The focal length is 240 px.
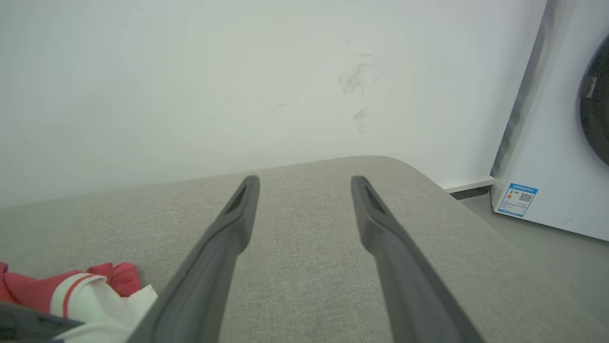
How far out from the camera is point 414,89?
63.0 cm

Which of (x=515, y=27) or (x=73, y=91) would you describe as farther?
(x=515, y=27)

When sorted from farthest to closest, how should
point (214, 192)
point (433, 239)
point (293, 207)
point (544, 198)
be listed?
point (544, 198), point (214, 192), point (293, 207), point (433, 239)

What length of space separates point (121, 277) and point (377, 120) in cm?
62.4

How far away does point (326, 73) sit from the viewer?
56.3 cm

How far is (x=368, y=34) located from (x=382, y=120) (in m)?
0.22

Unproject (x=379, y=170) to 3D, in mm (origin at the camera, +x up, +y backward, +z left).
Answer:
(-2, -409, -133)

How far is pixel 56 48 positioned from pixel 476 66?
3.305 ft

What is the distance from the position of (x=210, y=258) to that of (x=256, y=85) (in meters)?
0.53

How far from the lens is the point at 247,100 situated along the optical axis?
554mm

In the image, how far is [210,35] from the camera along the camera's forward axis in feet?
1.57

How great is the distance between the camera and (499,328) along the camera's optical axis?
0.18 meters

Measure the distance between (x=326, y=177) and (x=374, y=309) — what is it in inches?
8.70

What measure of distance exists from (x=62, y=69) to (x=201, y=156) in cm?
32.5

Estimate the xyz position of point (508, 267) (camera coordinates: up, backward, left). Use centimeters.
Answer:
(-10.1, -23.0, -21.0)

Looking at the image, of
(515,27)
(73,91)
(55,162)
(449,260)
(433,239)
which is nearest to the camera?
(449,260)

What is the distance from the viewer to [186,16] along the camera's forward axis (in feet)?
1.50

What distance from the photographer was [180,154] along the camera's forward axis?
1.897ft

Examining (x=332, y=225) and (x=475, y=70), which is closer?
(x=332, y=225)

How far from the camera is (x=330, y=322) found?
187 millimetres

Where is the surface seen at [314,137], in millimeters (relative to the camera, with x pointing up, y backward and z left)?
(86, -630, -28)

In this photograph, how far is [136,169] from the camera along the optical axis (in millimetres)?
573

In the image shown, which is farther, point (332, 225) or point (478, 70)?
point (478, 70)
